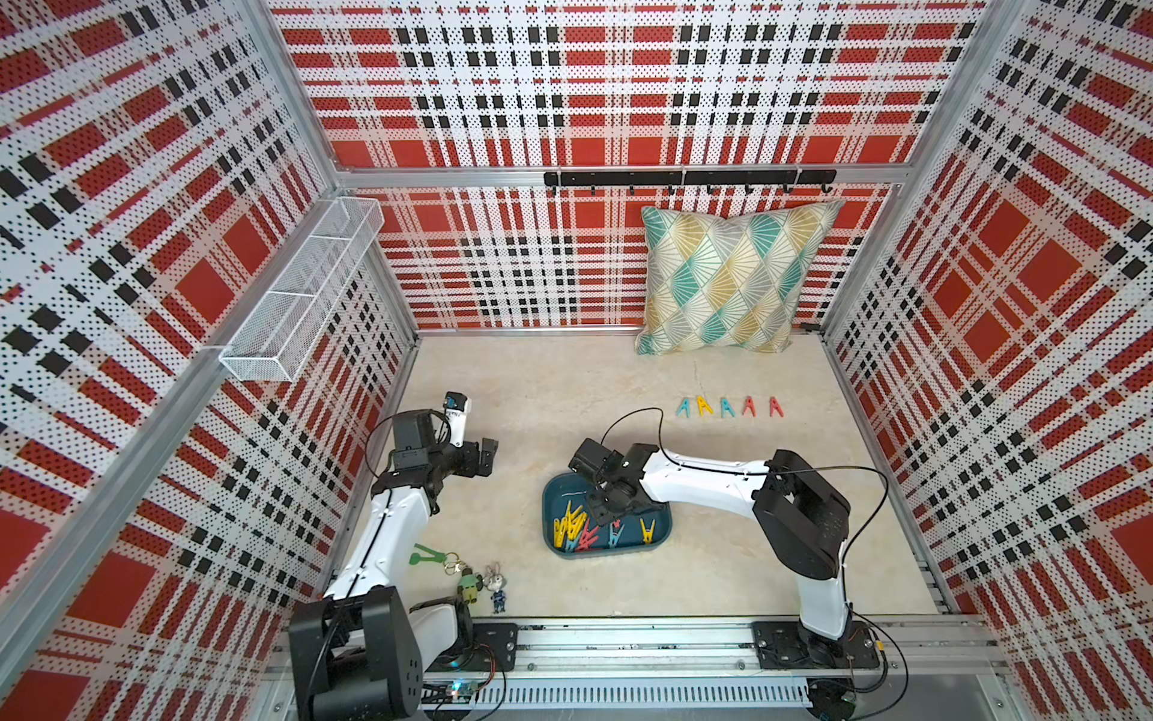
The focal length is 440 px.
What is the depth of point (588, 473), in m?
0.721
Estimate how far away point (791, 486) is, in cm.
55.0
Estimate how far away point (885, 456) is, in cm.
104.6
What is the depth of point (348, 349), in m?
0.995
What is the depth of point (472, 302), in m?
1.235
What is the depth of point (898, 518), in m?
0.907
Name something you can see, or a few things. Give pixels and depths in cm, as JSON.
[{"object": "green figurine keychain", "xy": [472, 583], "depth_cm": 80.7}, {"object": "rabbit figurine keychain", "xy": [495, 582], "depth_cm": 79.8}, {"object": "geometric patterned pillow", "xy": [733, 282], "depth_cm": 95.6}, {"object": "yellow clothespin in box", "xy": [568, 526], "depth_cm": 86.6}]
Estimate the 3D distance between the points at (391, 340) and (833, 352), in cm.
124.3
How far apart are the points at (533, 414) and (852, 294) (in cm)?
87.4
